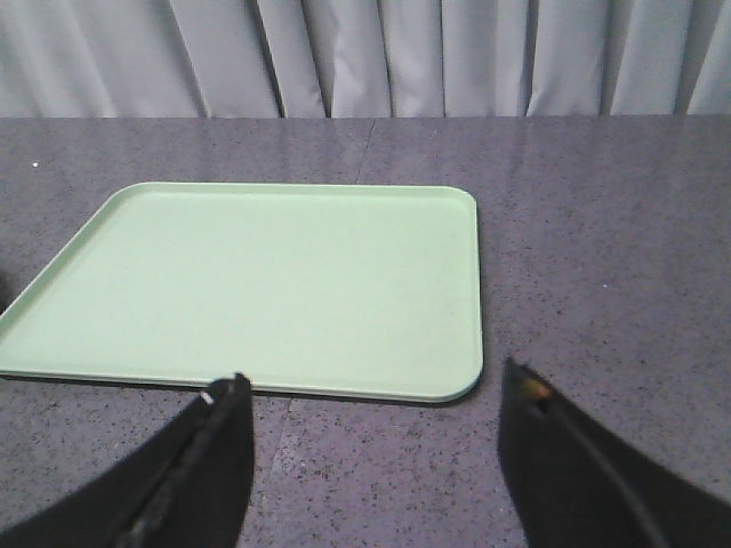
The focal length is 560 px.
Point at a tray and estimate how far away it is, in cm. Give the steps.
Location: (305, 288)
Opposite edges: (28, 286), (479, 295)
Apparent size = √((479 - 28)² + (295 - 286)²) = 451 px
Real size ≈ 37.6 cm
Distance = focal length · real size / apparent size = 560 · 37.6 / 451 = 46.7 cm
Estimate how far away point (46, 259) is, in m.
0.529
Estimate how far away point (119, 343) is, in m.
0.429
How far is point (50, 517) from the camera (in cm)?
6.8
